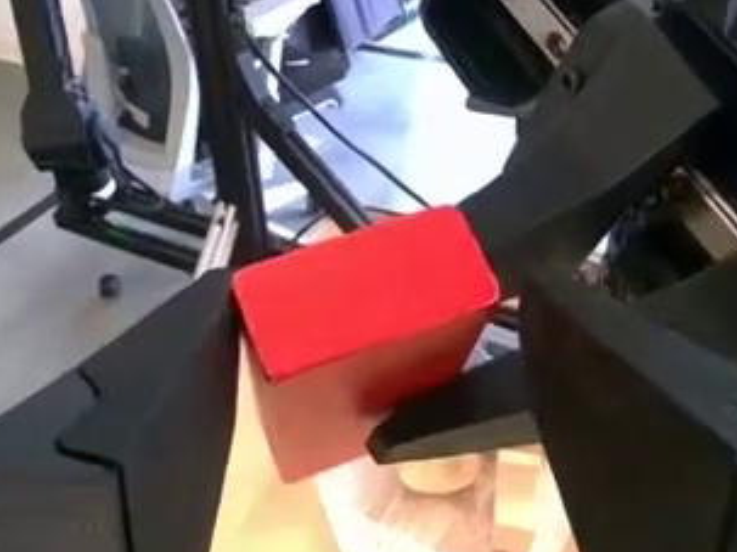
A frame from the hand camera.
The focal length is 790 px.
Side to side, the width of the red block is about 3 cm.
